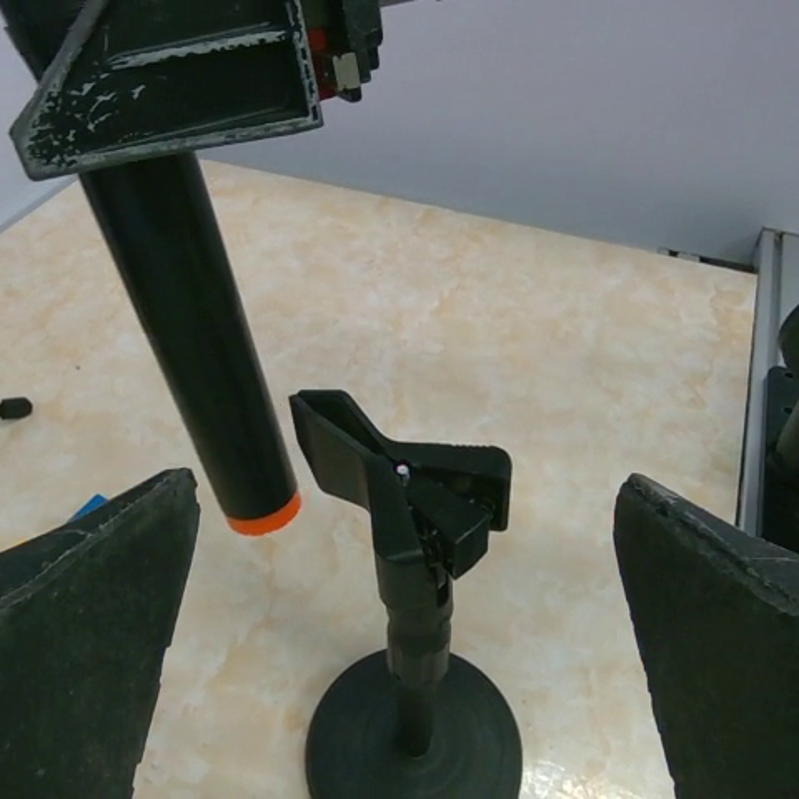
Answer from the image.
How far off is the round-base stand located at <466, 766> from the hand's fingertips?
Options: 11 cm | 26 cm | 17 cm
26 cm
